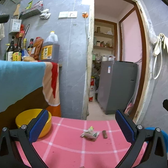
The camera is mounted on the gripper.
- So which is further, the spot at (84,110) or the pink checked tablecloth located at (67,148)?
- the spot at (84,110)
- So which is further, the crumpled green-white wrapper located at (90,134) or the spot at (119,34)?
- the spot at (119,34)
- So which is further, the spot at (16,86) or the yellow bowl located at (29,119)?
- the yellow bowl located at (29,119)
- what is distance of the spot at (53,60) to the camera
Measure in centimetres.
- 43.6 cm
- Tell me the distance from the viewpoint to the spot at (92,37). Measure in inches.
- 22.5 in
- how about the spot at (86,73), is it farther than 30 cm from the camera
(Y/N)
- Y
